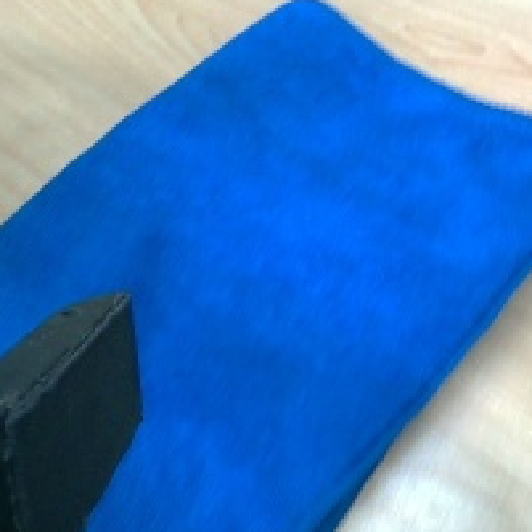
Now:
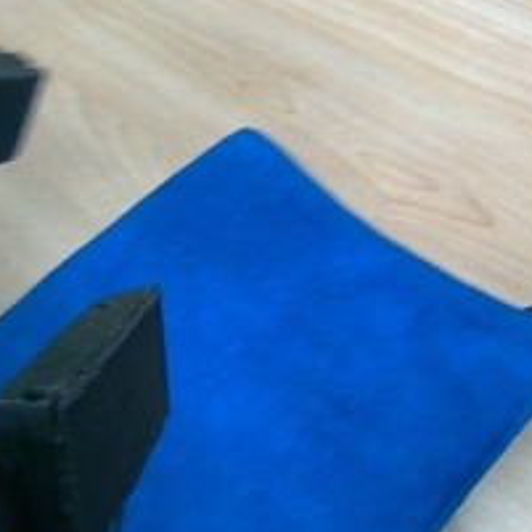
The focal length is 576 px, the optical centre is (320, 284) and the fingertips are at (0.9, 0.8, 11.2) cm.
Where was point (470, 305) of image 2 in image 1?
[521, 129]
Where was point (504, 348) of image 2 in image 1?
out of view
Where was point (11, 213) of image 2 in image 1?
[83, 91]
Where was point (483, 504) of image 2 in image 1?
[523, 303]
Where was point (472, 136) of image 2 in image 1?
[513, 7]
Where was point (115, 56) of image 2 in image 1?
out of view
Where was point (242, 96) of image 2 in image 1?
out of view
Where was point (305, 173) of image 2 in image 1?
[358, 29]
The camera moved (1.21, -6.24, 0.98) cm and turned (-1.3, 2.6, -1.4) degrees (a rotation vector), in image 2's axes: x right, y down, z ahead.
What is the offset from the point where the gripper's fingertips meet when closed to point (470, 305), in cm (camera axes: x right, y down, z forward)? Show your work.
In image 1: (521, 129)
Lens distortion: small
With the camera's turn undone = (521, 129) rotated by (1.3, -2.6, 1.4) degrees = (497, 122)
Disparity in y = 122 - 305 = -183 px
Pixels from centre = 122 - 284 = -162 px
Depth = (focal length * move down - pixels from centre * move ahead) / disparity = (576 * (-6.24) - (-162) * 0.98) / (-183) = (-3594.24 - (-158.76)) / (-183) = -3435.48 / (-183) = 18.8 cm
Right of the camera = (x - centre x) * depth / focal length = (470 - 320) * 18.8 / 576 = 4.9 cm
Down from the camera = (y - centre y) * depth / focal length = (305 - 284) * 18.8 / 576 = 0.7 cm
Offset = (right, down, depth) - fingertips = (4.9, 0.7, 18.8) - (0.9, 0.8, 11.2) = (4.0, -0.1, 7.6) cm
Between the fingers? no
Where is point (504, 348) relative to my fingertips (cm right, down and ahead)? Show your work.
In image 1: out of view, so can't triangulate
Estimated depth ≈ 18.7 cm
Right of the camera = (x - centre x) * depth / focal length = (504 - 320) * 18.7 / 576 = 6.0 cm
Down from the camera = (y - centre y) * depth / focal length = (348 - 284) * 18.7 / 576 = 2.1 cm
Offset = (right, down, depth) - fingertips = (6.0, 2.1, 18.7) - (0.9, 0.8, 11.2) = (5.1, 1.3, 7.5) cm
Between the fingers? no
